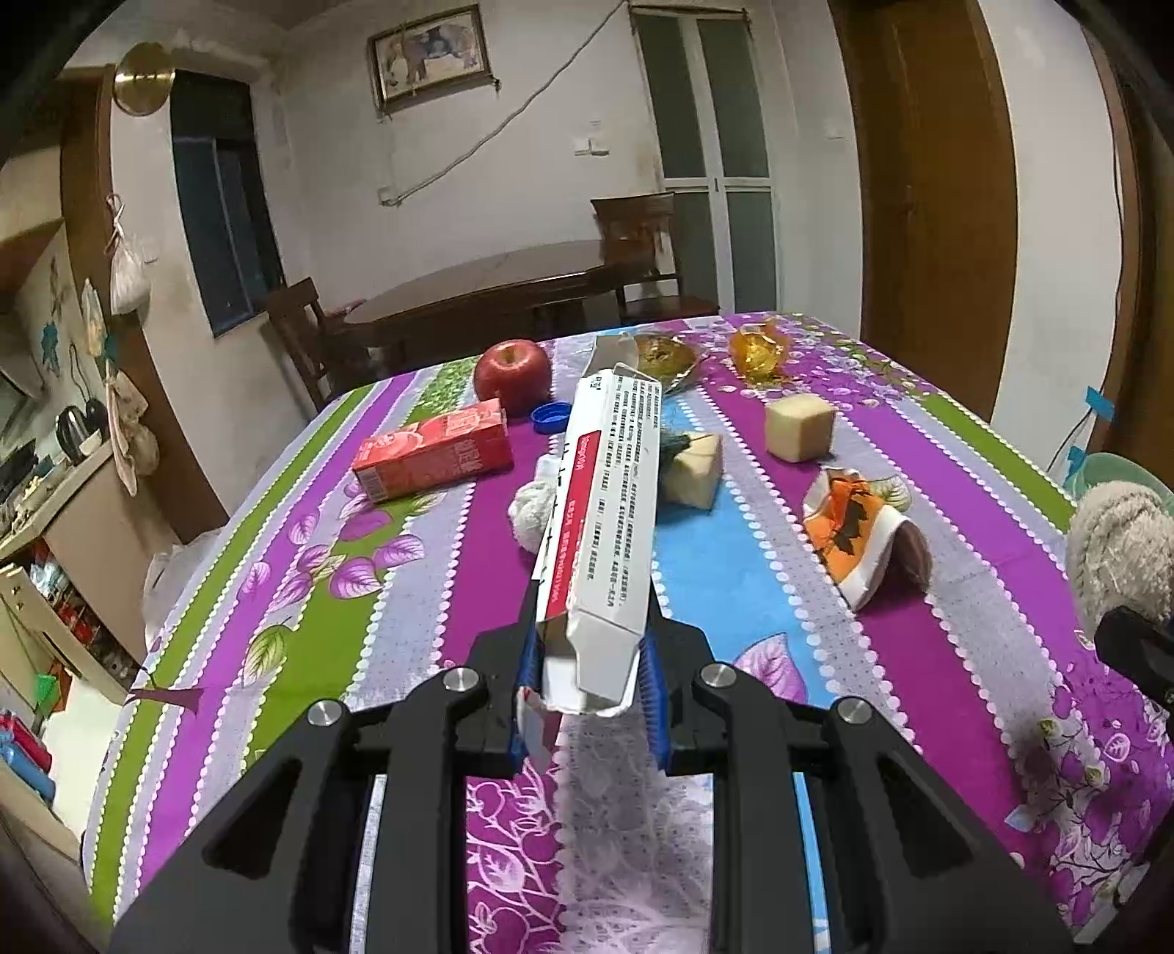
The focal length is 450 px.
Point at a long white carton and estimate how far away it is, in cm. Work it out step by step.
Location: (606, 514)
Edge pixels: (548, 534), (653, 543)
Span in the image = √((653 - 548)² + (543 - 534)²) = 105 px
Physical span ≈ 2.6 cm
Depth = focal length · physical span / span in the image = 450 · 2.6 / 105 = 11.1 cm
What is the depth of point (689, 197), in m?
2.038
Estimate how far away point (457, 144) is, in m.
1.688
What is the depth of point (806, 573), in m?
0.221
